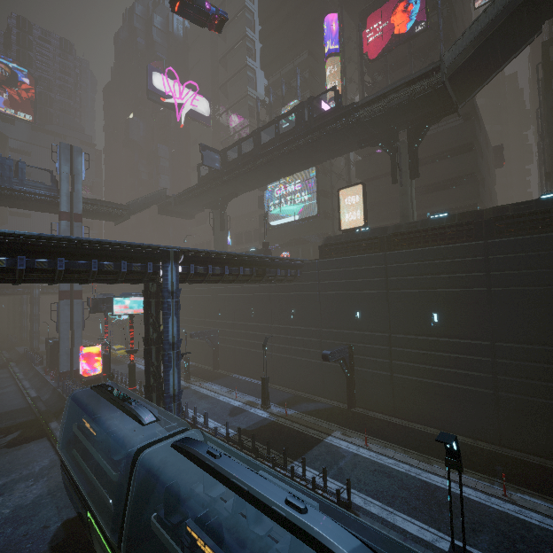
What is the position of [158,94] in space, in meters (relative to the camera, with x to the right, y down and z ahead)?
(-22.64, -34.81, 54.30)

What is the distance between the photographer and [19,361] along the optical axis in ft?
151

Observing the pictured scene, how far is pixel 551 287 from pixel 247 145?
171ft

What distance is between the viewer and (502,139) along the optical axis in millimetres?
62524

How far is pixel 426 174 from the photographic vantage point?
1140 inches

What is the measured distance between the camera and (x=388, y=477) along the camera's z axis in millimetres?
14006

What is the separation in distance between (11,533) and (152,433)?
865 cm

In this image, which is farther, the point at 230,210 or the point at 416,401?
the point at 230,210

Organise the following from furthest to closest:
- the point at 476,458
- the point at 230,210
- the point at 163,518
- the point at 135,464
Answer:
the point at 230,210, the point at 476,458, the point at 135,464, the point at 163,518

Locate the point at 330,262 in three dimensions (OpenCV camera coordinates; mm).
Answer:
(4547, -1155, 24098)

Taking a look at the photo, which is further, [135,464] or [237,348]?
[237,348]

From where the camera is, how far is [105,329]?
88.8ft

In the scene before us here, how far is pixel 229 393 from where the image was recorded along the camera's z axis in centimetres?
2612

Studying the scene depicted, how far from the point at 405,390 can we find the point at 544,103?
31.4 metres

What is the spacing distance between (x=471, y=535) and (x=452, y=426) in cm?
840

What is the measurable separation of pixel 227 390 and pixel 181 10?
32461mm

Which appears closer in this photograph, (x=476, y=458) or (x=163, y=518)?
(x=163, y=518)

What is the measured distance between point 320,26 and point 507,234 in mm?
40826

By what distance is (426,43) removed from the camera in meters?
30.3

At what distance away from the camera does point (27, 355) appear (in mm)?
44138

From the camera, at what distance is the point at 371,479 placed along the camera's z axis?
13.8m

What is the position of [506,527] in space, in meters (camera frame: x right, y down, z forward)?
(8.84, 9.67, 10.90)

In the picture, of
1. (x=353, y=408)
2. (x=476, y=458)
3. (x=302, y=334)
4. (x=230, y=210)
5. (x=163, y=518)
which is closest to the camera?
(x=163, y=518)
